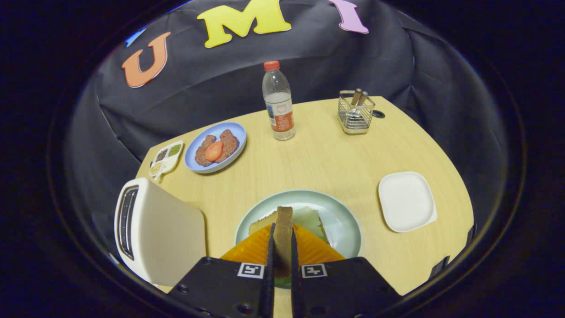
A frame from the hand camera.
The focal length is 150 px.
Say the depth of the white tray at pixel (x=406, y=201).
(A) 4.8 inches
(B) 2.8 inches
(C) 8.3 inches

C

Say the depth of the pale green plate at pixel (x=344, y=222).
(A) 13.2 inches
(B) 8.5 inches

B

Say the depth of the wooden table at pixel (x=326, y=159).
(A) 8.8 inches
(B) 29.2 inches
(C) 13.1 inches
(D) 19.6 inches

C

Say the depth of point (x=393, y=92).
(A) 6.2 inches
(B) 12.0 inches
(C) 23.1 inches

C

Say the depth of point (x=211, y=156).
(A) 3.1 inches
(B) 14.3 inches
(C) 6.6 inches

B

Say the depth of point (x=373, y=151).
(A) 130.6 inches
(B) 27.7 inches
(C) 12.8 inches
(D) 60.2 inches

C

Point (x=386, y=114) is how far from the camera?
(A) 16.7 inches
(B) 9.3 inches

A

